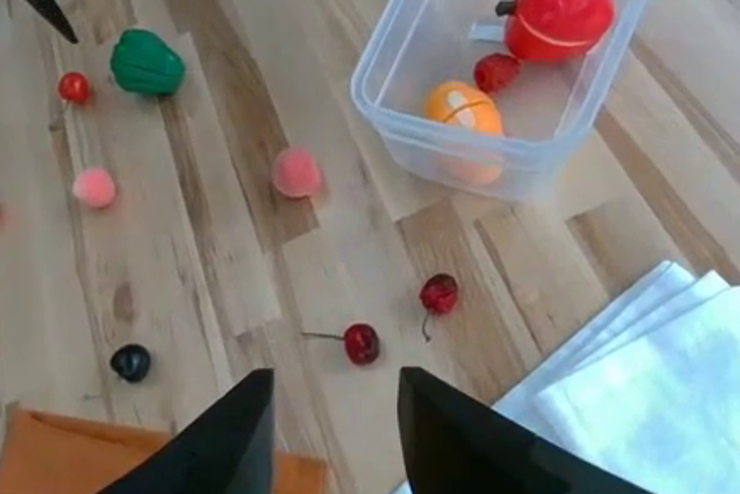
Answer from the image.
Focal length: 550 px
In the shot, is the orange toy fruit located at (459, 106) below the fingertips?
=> No
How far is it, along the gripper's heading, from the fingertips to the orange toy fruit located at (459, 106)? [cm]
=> 24.8 centimetres
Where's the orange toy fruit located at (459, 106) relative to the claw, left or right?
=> Right
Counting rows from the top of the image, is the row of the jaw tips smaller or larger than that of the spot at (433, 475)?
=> Smaller
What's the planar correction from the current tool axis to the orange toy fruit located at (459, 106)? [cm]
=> Right 8.8 centimetres, up 4.7 centimetres
